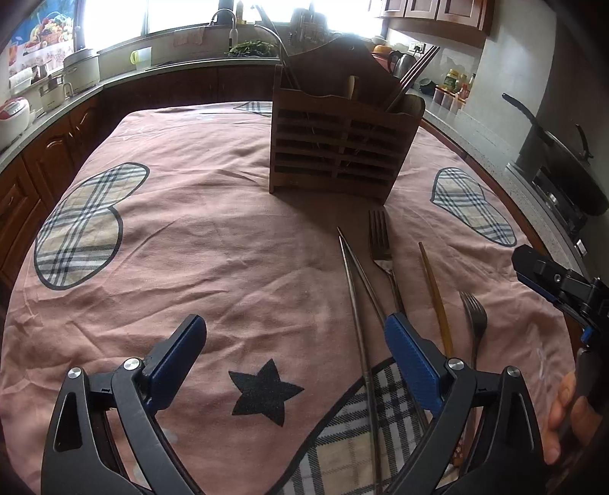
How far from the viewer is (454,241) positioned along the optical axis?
0.24 meters

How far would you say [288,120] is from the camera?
0.19 meters

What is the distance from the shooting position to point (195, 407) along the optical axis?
112 mm

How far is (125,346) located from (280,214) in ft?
0.60

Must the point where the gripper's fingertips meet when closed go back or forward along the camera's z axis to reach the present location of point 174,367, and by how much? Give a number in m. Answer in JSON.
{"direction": "back", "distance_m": 0.054}

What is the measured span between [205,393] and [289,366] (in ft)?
0.19

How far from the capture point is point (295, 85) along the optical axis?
20.3cm

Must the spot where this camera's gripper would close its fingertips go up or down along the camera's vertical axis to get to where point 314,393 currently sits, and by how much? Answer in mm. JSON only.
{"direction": "down", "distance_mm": 58}

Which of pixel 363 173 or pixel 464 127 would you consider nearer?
pixel 363 173

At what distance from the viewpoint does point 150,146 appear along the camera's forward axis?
0.985 feet

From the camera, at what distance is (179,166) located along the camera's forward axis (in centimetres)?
26.8

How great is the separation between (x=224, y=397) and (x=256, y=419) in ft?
0.08

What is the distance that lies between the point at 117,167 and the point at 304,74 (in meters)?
0.28

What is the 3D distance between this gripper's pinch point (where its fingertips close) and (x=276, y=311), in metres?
0.04

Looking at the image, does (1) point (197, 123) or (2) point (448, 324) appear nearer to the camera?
(2) point (448, 324)

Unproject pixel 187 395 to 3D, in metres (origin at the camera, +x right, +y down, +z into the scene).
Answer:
(-0.066, 0.091, 0.116)

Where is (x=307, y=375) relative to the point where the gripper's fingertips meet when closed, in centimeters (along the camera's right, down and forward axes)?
(1.0, 4.7, 0.8)

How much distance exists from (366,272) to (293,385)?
0.11 meters

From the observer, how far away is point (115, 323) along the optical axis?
13.3 cm

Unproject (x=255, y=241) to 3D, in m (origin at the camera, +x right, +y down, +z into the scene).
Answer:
(-0.033, -0.007, 0.204)

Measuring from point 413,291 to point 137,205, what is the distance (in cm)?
29.1

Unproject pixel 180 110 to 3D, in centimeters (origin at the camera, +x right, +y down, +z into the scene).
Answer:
(-25.7, -31.9, 42.3)

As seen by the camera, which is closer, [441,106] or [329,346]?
[329,346]

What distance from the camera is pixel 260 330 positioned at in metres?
0.15

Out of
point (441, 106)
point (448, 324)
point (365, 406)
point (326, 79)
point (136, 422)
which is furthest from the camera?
point (441, 106)

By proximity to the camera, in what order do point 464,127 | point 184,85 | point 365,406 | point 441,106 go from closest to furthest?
point 365,406 < point 464,127 < point 441,106 < point 184,85

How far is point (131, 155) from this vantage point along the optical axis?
0.922 ft
